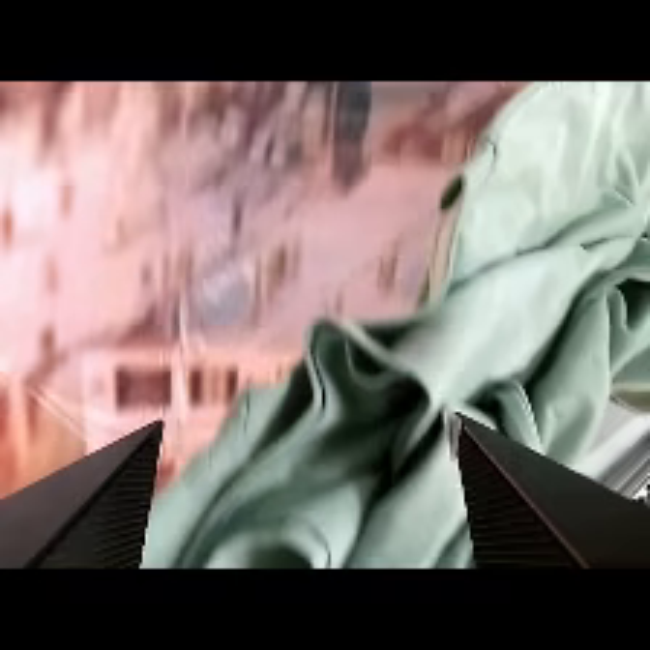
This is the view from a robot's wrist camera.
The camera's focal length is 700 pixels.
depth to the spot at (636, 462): 77.5 centimetres
